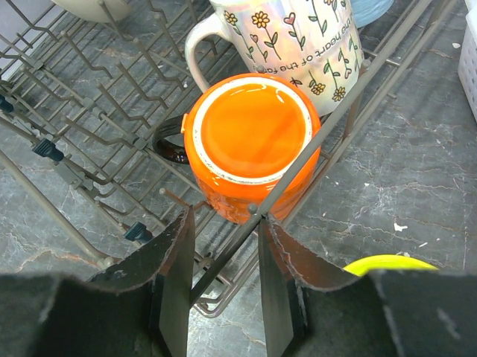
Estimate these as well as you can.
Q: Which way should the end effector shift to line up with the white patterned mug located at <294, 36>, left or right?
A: right
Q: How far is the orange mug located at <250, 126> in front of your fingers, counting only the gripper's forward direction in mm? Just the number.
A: 69
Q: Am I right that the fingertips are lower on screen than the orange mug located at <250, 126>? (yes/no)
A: Yes.
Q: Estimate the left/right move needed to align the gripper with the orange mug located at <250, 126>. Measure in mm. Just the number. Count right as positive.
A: +14
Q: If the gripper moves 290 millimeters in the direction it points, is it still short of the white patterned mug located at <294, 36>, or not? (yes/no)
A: No.
